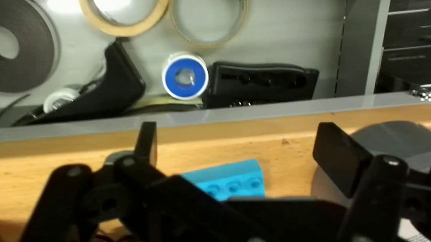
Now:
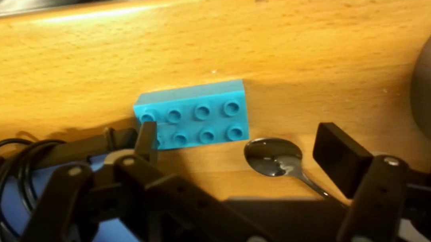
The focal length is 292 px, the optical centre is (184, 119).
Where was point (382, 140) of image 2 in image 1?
hidden
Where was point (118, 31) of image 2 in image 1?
[186, 160]
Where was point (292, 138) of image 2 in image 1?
hidden
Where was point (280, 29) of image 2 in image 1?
[296, 159]
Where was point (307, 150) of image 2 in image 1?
hidden
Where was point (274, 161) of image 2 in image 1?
out of view
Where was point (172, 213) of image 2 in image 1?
on the gripper
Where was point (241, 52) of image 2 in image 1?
[270, 172]
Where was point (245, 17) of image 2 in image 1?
[274, 152]
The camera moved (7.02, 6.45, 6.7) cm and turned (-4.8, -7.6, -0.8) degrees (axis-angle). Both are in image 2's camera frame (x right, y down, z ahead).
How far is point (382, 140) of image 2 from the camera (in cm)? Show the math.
Match in image 1: hidden, so can't triangulate
Depth ~ 18.6 cm
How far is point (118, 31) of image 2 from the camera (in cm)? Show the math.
Match in image 1: (186, 160)
Lens distortion: small
With the camera's turn undone = (186, 160) rotated by (4.8, 7.6, 0.8) degrees = (224, 136)
Parallax in x = 224 - 118 = 106 px
Pixels from centre = 224 - 184 = 40 px
Depth = (focal length * move right - pixels from centre * move ahead) / parallax = (292 * 7.02 - 40 * 6.7) / 106 = (2049.84 - 268) / 106 = 1781.84 / 106 = 16.8 cm
